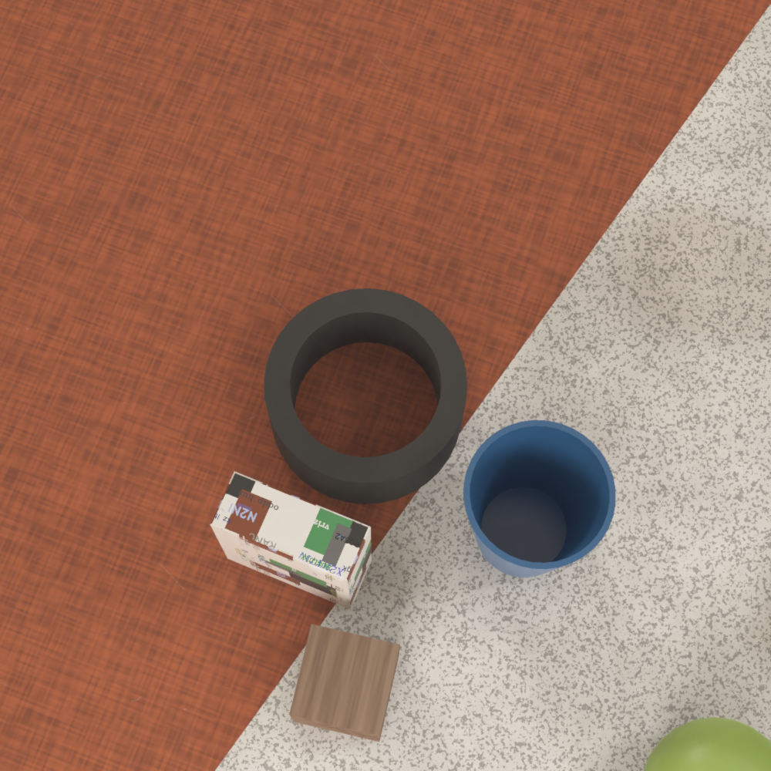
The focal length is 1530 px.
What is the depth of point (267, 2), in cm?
88.4
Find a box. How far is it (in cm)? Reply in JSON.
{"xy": [293, 540], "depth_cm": 70.3}
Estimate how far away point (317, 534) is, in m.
0.704
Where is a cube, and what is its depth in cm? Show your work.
Location: (345, 682)
Opposite edges: (333, 730), (355, 635)
Span in the image = sqrt((355 - 333)^2 + (730 - 635)^2) = 98 px
Real span: about 4.6 cm
Depth = focal length * real span / span in the image = 1530 * 4.6 / 98 = 71.8 cm
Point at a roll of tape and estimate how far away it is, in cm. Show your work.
Location: (360, 326)
Opposite edges: (342, 291), (393, 499)
Span in the image = sqrt((393 - 342)^2 + (499 - 291)^2) = 214 px
Real span: about 10.9 cm
Depth = focal length * real span / span in the image = 1530 * 10.9 / 214 = 77.9 cm
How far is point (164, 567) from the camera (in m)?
0.788
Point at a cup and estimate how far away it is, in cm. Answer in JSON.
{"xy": [538, 497], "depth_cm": 79.5}
